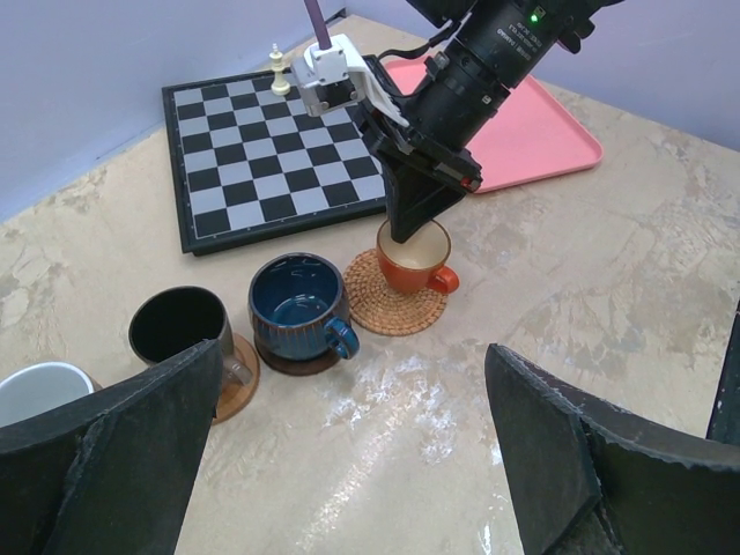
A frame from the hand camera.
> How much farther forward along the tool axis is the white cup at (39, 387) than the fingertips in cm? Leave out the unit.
6.7
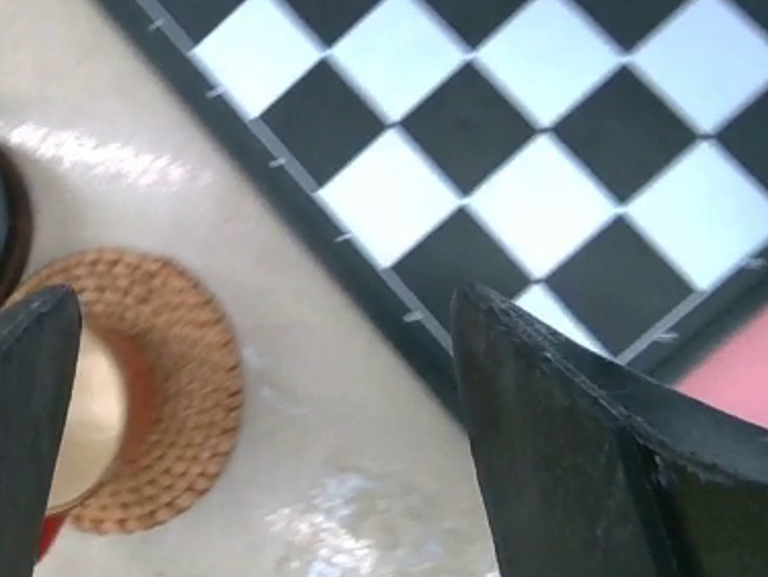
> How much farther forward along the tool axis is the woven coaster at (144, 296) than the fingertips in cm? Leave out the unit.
8.8
